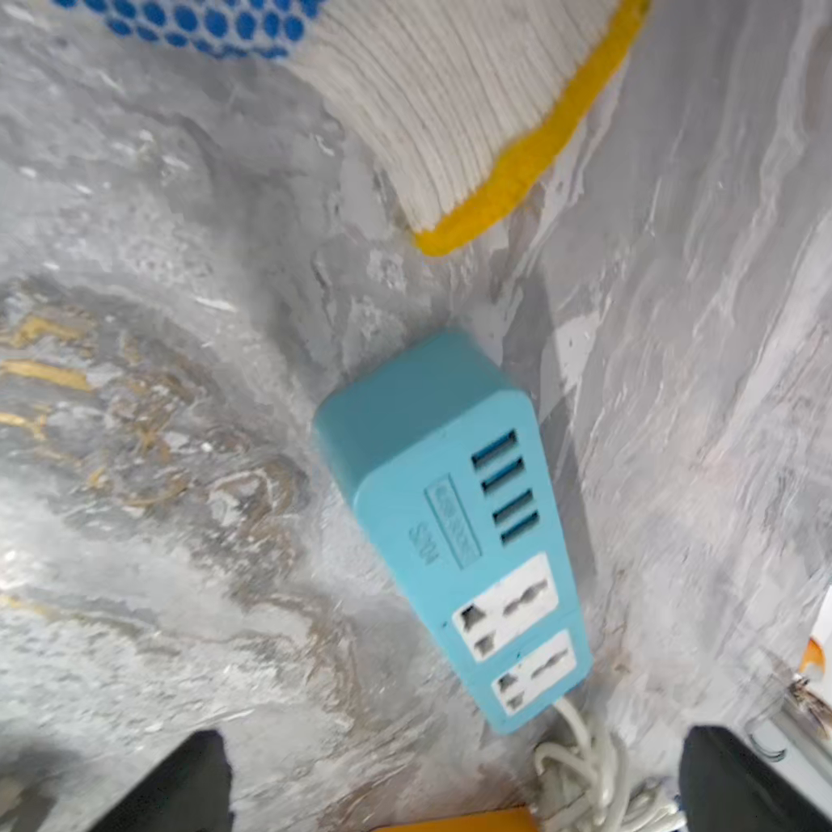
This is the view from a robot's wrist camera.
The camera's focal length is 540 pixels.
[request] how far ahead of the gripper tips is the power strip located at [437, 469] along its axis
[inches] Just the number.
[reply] 1.9
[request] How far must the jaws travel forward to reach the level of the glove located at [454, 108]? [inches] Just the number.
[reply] 2.4
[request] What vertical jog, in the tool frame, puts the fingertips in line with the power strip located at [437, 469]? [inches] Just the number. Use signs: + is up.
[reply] 1.2
